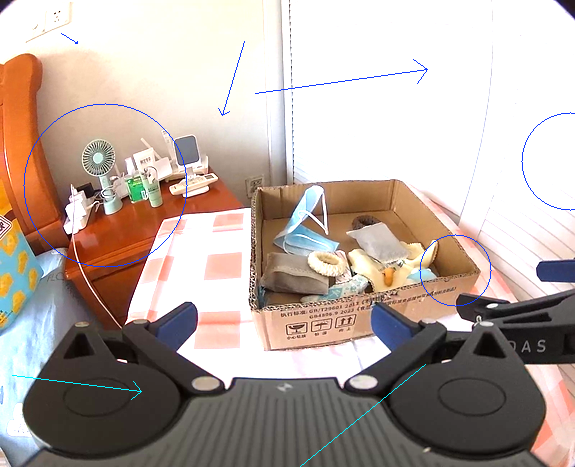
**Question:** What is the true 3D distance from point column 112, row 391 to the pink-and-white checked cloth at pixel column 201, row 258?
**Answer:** 14 inches

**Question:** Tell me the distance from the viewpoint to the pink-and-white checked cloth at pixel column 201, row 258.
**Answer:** 16 inches

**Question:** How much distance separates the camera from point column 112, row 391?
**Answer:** 2 inches

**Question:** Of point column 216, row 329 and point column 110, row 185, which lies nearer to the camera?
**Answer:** Point column 216, row 329

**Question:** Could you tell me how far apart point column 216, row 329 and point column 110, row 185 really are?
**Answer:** 23 inches

